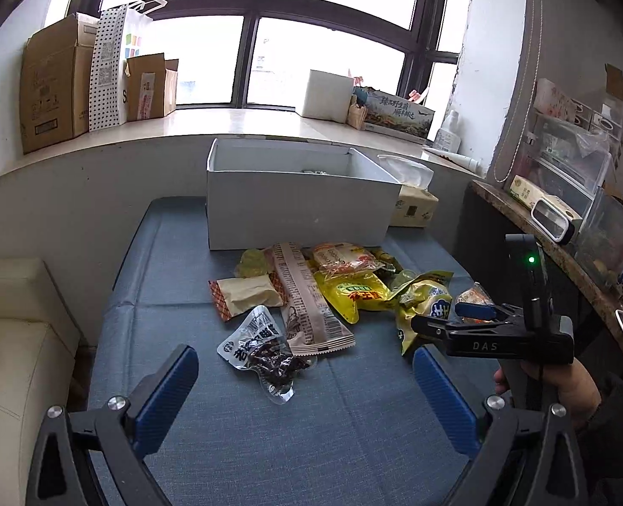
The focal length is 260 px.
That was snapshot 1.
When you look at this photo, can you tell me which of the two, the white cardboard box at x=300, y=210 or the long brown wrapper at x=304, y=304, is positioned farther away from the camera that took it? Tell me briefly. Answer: The white cardboard box is further away.
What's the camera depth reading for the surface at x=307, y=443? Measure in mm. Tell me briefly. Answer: Roughly 178 mm from the viewpoint.
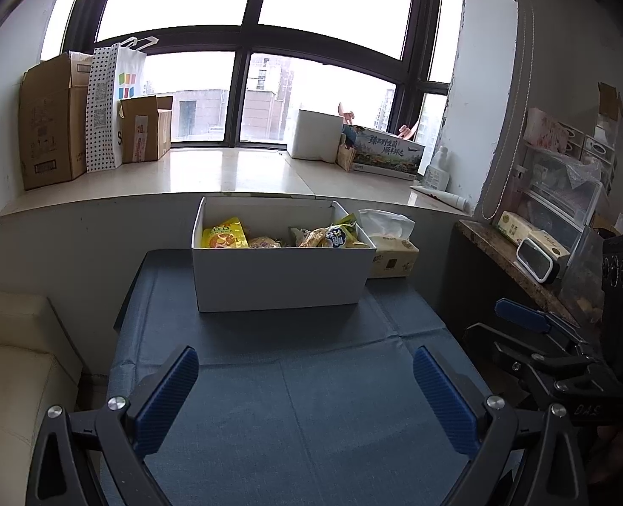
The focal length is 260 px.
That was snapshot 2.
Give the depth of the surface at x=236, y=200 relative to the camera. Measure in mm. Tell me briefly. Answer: Roughly 518 mm.
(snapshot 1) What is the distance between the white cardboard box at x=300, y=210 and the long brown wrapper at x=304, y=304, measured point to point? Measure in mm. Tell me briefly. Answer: Around 145 mm, point to point.
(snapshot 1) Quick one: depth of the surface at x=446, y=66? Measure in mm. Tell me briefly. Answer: It's about 802 mm away.
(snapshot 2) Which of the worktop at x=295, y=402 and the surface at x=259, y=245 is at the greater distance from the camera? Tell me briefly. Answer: That would be the surface at x=259, y=245.
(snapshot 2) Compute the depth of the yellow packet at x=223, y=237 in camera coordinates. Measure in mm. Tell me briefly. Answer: 455 mm.
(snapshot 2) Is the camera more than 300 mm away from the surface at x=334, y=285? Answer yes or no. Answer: Yes.
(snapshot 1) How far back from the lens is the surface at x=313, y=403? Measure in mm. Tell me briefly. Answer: 211 mm.
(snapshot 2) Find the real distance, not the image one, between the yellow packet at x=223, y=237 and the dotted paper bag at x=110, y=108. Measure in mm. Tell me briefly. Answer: About 565 mm apart.
